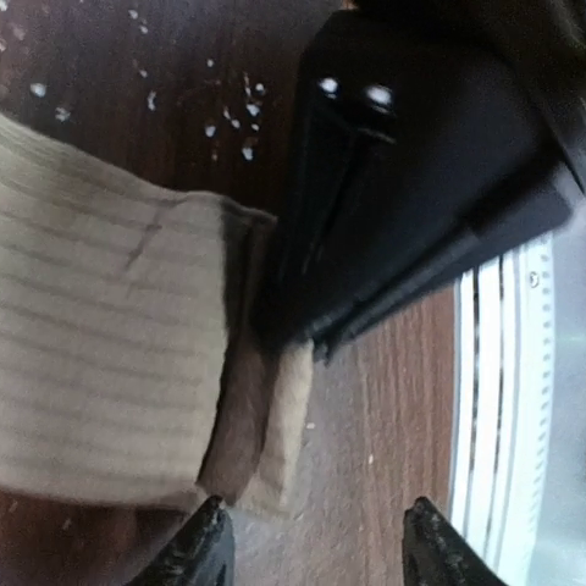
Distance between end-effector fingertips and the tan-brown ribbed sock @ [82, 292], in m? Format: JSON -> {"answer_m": 0.078}
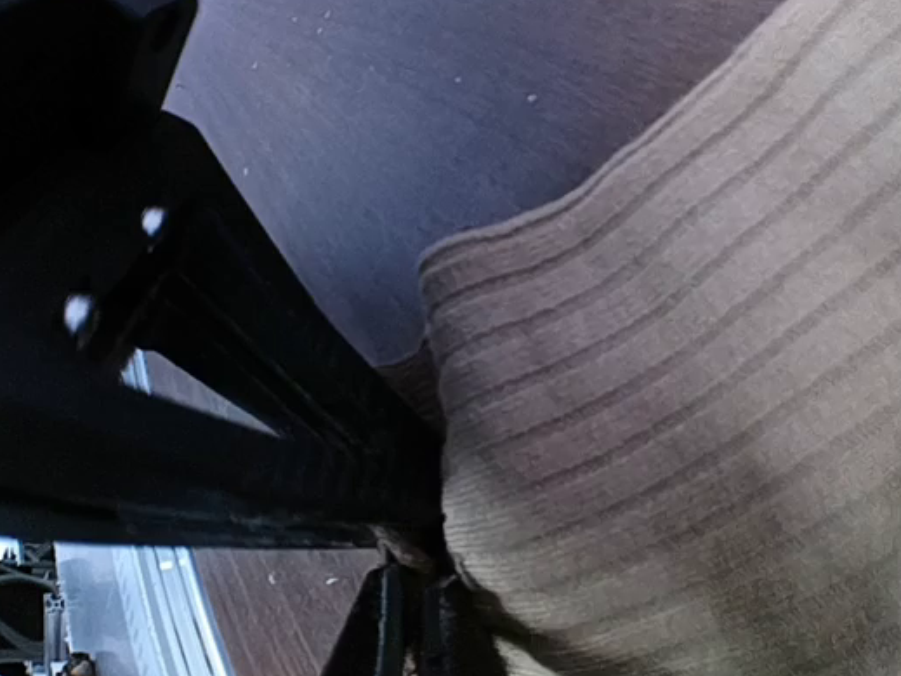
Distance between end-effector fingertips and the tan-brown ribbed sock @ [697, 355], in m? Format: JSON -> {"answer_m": 0.062}
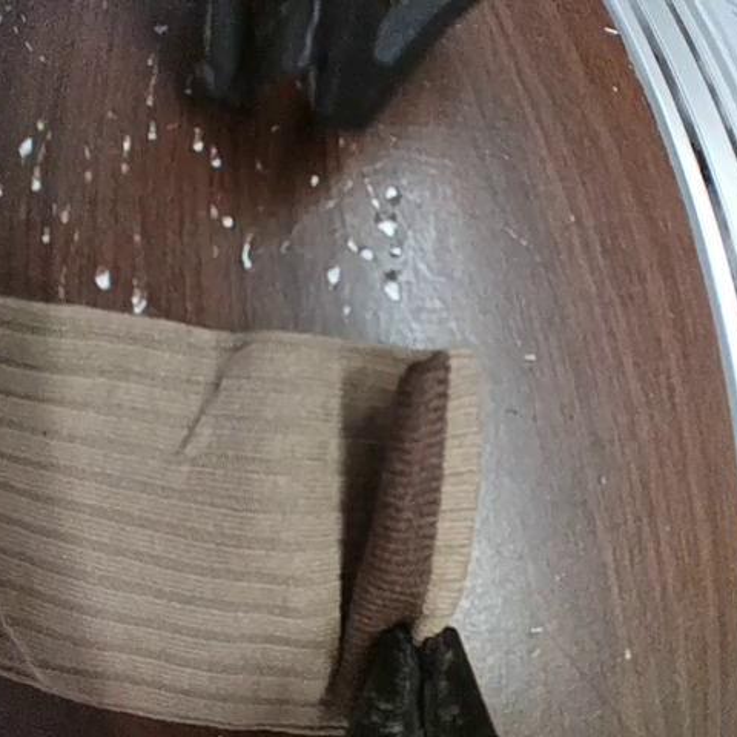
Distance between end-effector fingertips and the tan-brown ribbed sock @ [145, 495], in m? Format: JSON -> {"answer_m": 0.061}
